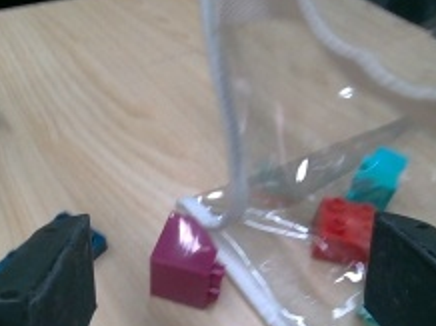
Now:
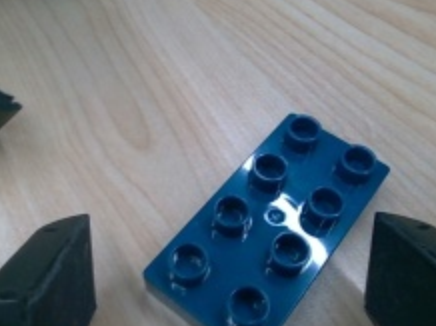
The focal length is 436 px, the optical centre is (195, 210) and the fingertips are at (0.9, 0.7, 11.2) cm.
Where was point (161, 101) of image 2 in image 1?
[4, 205]
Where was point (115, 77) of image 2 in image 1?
out of view
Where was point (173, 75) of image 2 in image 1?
[14, 190]
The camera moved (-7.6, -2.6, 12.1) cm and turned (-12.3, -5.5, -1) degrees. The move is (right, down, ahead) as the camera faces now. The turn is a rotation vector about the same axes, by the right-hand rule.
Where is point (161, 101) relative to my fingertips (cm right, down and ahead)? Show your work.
Same point in image 1: (4, 205)
Lens distortion: small
With the camera's turn undone = (4, 205) rotated by (12.3, 5.5, 1) degrees = (49, 109)
Disparity in x = 49 − 161 = -112 px
Pixels from centre = 49 − 195 = -146 px
Depth = (focal length × move right − pixels from centre × move ahead) / disparity = (436 × (-7.6) − (-146) × 12.1) / (-112) = (-3313.6 − (-1766.6)) / (-112) = -1547 / (-112) = 13.8 cm
Right of the camera = (x − centre x) × depth / focal length = (161 − 195) × 13.8 / 436 = -1.1 cm
Down from the camera = (y − centre y) × depth / focal length = (101 − 210) × 13.8 / 436 = -3.5 cm
From the fingertips = (right, down, depth) − fingertips = (-1.1, -3.5, 13.8) − (0.9, 0.7, 11.2) = (-2.0, -4.2, 2.6) cm
Between the fingers? no
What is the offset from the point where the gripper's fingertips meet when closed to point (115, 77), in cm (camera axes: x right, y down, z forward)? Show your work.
Same point in image 1: out of view, so can't triangulate
Depth ≈ 14.4 cm
Right of the camera = (x − centre x) × depth / focal length = (115 − 195) × 14.4 / 436 = -2.6 cm
Down from the camera = (y − centre y) × depth / focal length = (77 − 210) × 14.4 / 436 = -4.4 cm
From the fingertips = (right, down, depth) − fingertips = (-2.6, -4.4, 14.4) − (0.9, 0.7, 11.2) = (-3.5, -5.1, 3.2) cm
Between the fingers? no
